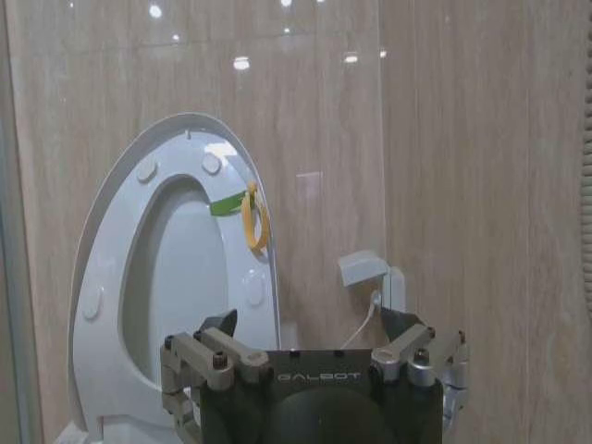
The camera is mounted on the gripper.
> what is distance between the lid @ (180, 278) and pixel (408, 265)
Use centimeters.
51.7 cm
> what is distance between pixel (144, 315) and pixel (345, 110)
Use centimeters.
65.0 cm
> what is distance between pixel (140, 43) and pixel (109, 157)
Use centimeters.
26.6 cm
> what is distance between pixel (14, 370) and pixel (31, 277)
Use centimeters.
20.2 cm
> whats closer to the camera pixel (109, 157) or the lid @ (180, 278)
the lid @ (180, 278)
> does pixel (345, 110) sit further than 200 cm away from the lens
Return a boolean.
false
